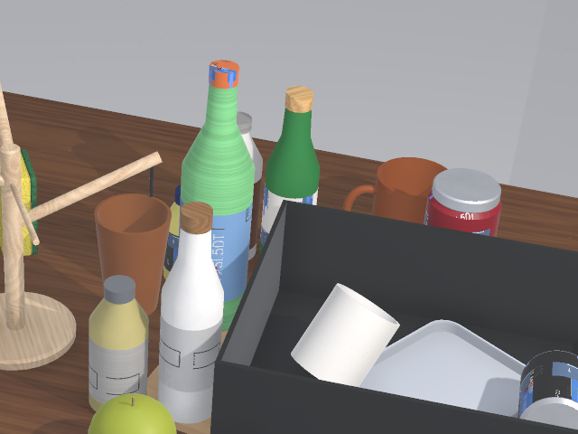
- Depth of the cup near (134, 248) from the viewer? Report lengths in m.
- 1.39 m
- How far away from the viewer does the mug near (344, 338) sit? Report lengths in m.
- 1.38 m
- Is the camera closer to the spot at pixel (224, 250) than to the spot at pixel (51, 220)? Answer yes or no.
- yes
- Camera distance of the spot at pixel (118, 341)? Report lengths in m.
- 1.33 m
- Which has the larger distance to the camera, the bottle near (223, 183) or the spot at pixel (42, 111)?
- the spot at pixel (42, 111)
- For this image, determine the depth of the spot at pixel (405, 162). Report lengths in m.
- 1.67 m
